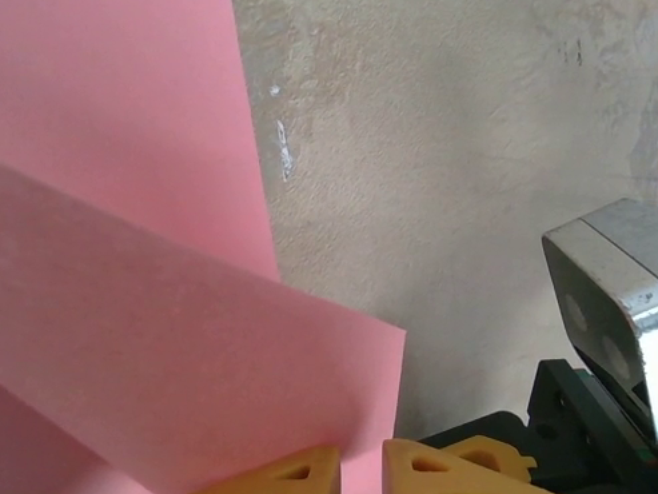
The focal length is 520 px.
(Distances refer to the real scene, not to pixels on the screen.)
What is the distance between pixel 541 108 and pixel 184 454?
192 mm

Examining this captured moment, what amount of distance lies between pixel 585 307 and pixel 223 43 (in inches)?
3.72

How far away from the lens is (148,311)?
0.075 meters

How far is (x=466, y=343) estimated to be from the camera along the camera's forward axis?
7.59 inches

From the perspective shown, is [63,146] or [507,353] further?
[507,353]

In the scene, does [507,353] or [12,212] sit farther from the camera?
[507,353]

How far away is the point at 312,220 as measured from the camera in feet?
0.397

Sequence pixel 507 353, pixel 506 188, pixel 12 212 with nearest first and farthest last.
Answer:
1. pixel 12 212
2. pixel 506 188
3. pixel 507 353

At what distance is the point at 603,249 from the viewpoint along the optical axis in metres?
0.109

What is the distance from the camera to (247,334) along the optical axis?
82 millimetres

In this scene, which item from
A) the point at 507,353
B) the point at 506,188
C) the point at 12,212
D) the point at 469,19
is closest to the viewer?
the point at 12,212

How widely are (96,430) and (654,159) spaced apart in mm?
433

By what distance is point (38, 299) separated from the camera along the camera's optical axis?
0.231 feet

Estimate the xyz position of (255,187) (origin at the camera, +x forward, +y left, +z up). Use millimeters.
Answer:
(106, 15, 12)

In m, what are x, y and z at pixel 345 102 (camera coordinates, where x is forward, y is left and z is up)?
(0.123, -0.004, 0.034)

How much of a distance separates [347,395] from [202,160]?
0.166 feet

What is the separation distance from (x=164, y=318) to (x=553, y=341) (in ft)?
0.810

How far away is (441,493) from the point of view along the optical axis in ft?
0.225

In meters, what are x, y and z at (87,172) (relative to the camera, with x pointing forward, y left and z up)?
(0.081, 0.036, 0.011)

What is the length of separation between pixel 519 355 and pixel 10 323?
8.54 inches

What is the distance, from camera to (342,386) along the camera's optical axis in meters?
0.095

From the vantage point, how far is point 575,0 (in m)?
0.219

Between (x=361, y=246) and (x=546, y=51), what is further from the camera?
(x=546, y=51)
